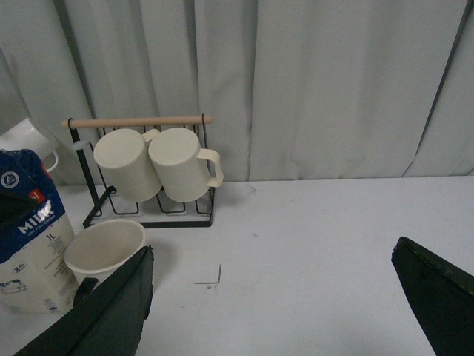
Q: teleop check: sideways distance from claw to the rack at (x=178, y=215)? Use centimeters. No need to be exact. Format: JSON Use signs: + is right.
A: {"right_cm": -11}
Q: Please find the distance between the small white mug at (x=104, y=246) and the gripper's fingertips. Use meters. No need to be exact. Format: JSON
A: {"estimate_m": 0.36}
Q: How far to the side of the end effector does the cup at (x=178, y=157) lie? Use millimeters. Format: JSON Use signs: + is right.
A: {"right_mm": -91}
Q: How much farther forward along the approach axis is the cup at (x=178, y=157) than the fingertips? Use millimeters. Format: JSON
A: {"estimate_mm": 300}
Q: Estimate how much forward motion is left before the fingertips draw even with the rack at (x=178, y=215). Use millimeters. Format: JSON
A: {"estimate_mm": 355}
